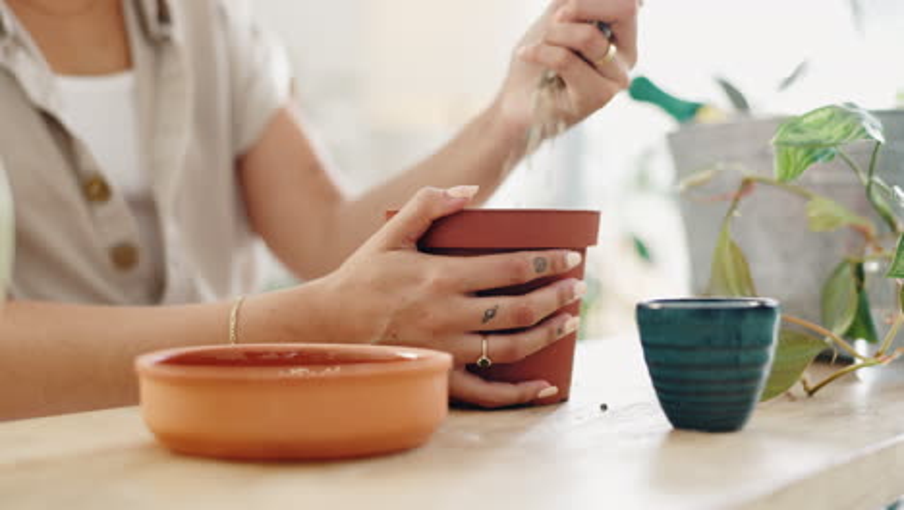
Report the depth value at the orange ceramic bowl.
That's 74.8 cm.

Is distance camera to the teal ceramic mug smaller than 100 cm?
yes

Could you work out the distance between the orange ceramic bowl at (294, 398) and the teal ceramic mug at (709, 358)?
Roughly 22.9 cm in a straight line.

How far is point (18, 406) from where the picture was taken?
Somewhere near 109.5 cm.

